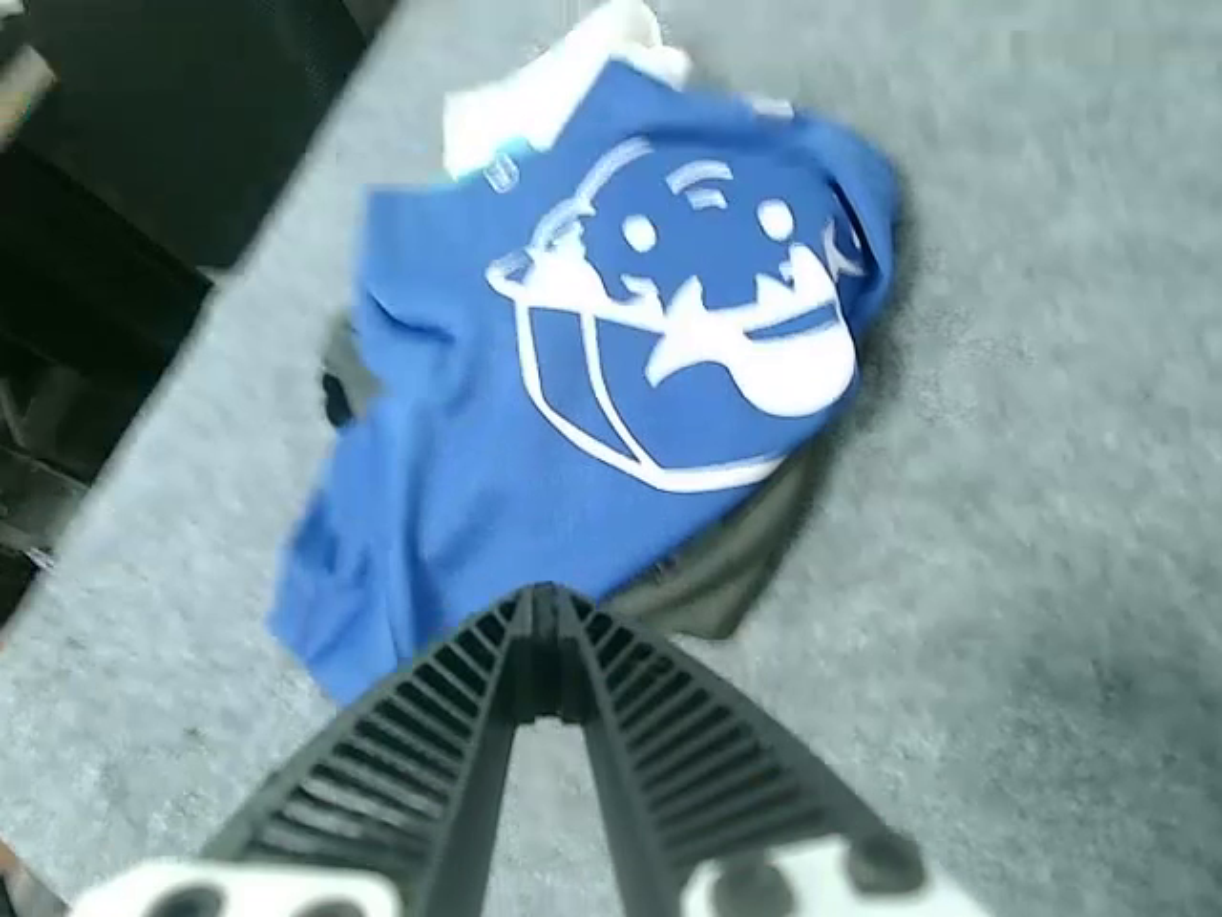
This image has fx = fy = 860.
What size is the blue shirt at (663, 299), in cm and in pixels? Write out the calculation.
Real size ≈ 23.1 cm
Opposite edges: (324, 483), (893, 175)
Size in the image = √((893 - 324)² + (483 - 175)²) = 647 px
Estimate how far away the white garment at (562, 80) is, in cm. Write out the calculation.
Real size ≈ 10.8 cm
Opposite edges: (443, 137), (661, 35)
Size in the image = √((661 - 443)² + (137 - 35)²) = 241 px
Distance = focal length × real size / size in the image = 860 × 10.8 / 241 = 38.5 cm
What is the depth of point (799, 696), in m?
0.246
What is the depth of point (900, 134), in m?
0.324
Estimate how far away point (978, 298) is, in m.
0.278
